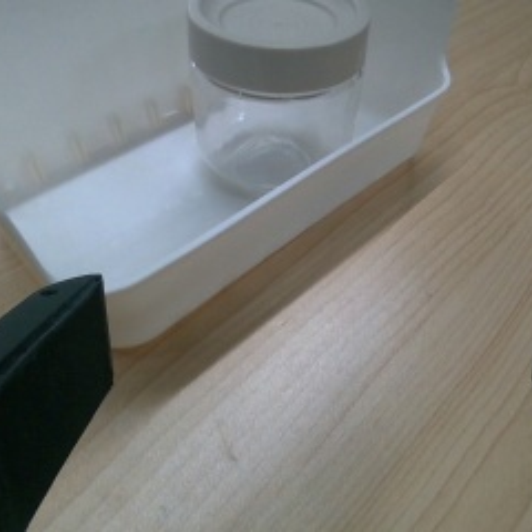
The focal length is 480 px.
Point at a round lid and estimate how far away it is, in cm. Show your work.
Location: (282, 47)
Edge pixels: (191, 46), (364, 46)
Size in the image = 364 - 191 = 173 px
Actual size: about 7.0 cm
Depth = focal length * actual size / size in the image = 480 * 7.0 / 173 = 19.4 cm
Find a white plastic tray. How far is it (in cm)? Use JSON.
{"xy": [38, 83], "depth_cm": 23.3}
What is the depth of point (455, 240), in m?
0.246
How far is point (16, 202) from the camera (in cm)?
24.8
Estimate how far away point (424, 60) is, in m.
0.261
